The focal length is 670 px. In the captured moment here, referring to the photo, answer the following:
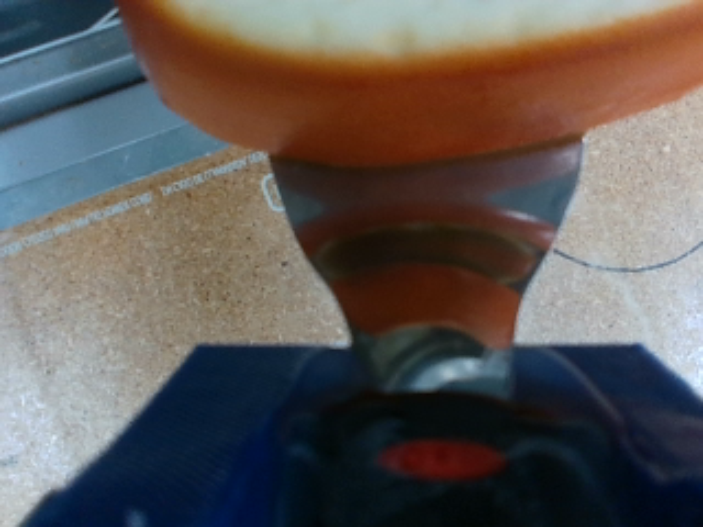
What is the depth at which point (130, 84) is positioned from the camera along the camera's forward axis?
0.179 meters

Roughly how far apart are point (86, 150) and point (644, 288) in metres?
0.216

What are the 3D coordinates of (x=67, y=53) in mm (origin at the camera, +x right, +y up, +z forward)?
(-69, 40, 164)

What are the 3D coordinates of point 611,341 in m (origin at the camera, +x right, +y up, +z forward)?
(0.104, -0.049, 0.266)

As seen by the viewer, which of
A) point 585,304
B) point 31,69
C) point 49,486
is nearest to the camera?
point 31,69

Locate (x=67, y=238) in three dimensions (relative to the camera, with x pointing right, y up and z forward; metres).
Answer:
(-0.103, -0.007, 0.242)

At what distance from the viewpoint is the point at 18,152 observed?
0.574 ft

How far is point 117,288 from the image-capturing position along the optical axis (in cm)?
24.3

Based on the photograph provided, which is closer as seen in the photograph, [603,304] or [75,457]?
[75,457]

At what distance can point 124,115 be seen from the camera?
180mm

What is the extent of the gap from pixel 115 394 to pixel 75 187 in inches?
3.62

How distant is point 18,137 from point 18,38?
2.6 cm

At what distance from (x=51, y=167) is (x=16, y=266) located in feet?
0.262

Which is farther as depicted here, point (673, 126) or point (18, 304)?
point (673, 126)

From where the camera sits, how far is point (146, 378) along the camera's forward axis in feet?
0.788

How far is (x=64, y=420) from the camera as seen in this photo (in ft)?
0.770

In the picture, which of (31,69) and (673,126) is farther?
(673,126)

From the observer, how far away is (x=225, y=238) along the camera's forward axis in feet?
0.821

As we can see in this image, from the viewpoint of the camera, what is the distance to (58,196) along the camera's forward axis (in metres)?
0.180

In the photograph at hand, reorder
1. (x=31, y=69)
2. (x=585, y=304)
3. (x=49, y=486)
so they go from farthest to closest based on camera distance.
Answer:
1. (x=585, y=304)
2. (x=49, y=486)
3. (x=31, y=69)

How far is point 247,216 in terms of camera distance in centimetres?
25.2

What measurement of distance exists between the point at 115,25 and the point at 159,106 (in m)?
0.024

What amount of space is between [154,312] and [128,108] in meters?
0.091
